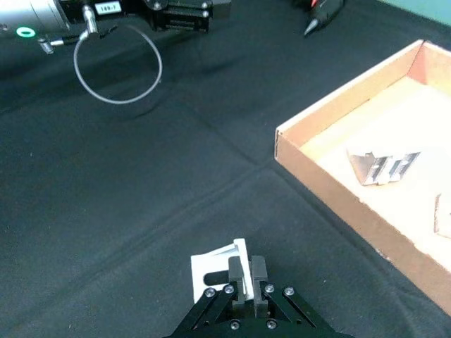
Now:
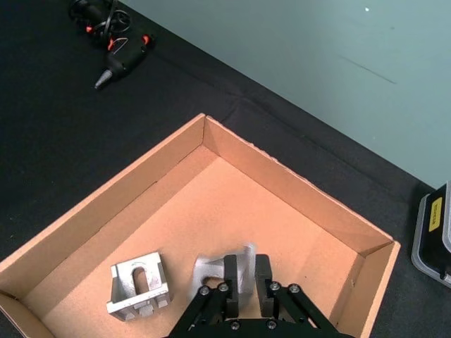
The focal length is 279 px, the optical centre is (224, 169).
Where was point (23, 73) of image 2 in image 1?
[246, 27]
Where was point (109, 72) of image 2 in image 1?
[316, 20]
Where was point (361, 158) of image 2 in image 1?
out of view
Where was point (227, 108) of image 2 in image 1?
hidden
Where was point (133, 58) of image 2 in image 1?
[332, 10]
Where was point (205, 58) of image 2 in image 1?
[395, 10]
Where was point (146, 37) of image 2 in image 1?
out of view
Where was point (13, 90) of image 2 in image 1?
[243, 38]
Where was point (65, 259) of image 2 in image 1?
[308, 142]
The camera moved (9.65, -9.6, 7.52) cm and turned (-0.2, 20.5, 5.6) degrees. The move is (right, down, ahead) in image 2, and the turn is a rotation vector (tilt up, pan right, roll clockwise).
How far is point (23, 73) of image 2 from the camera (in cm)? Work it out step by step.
In image 1: (246, 27)
Lens distortion: small
Corrected for the turn = (246, 27) rotated by (0.2, -20.5, -5.6) degrees = (129, 23)
Parallax in x = 129 − 23 = 106 px
Pixels from centre = 129 − 224 = -95 px
Depth = (focal length × move right − pixels from centre × move ahead) / parallax = (279 × 9.65 − (-95) × 7.52) / 106 = (2692.35 − (-714.4)) / 106 = 3406.75 / 106 = 32.1 cm
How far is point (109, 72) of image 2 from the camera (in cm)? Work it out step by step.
In image 1: (316, 20)
Lens distortion: small
Corrected for the turn = (316, 20) rotated by (0.2, -20.5, -5.6) degrees = (199, 22)
Parallax in x = 199 − 109 = 90 px
Pixels from centre = 199 − 224 = -25 px
Depth = (focal length × move right − pixels from centre × move ahead) / parallax = (279 × 9.65 − (-25) × 7.52) / 90 = (2692.35 − (-188)) / 90 = 2880.35 / 90 = 32.0 cm
